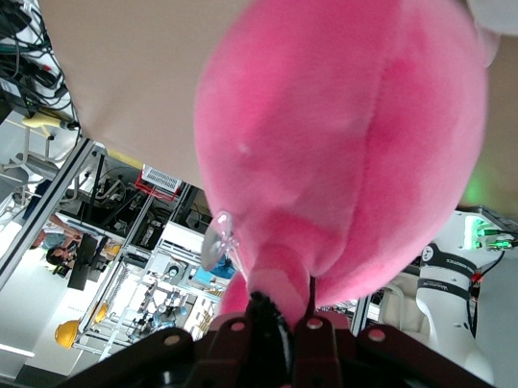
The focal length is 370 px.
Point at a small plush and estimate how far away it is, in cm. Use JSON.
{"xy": [342, 92], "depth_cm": 15.3}
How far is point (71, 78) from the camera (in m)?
0.904
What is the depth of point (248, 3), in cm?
52.8
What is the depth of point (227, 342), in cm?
10.7
